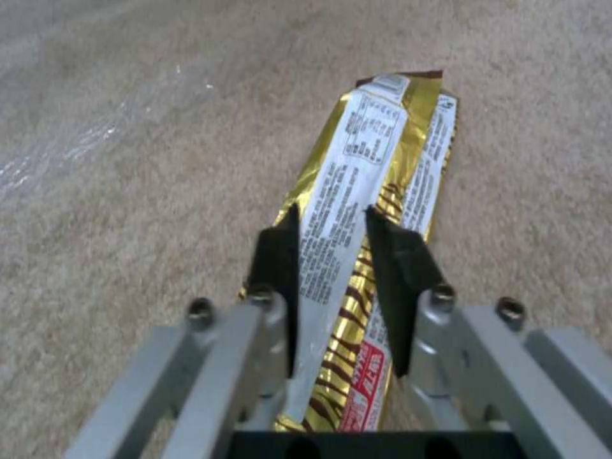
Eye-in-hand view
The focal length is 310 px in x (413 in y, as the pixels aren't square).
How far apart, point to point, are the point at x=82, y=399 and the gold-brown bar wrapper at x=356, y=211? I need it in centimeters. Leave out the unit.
14.3
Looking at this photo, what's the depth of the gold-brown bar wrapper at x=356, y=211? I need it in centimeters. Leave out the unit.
15.7
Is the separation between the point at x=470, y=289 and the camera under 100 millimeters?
no
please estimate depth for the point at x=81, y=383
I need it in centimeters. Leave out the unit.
14.3
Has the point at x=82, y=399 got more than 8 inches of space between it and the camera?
no
